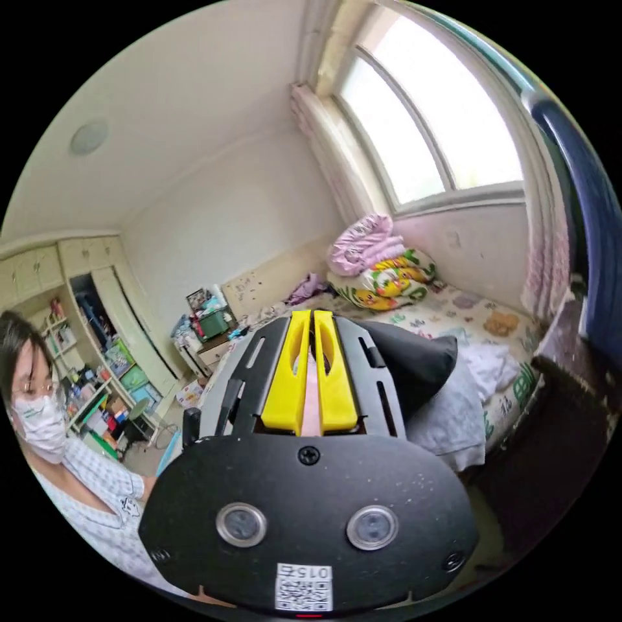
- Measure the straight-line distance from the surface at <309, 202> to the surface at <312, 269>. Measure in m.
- approximately 0.95 m
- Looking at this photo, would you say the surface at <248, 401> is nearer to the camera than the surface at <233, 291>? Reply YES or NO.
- YES
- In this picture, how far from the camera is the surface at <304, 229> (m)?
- approximately 2.37 m
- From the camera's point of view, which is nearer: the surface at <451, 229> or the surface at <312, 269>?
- the surface at <451, 229>
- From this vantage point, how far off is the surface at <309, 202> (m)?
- approximately 2.25 m
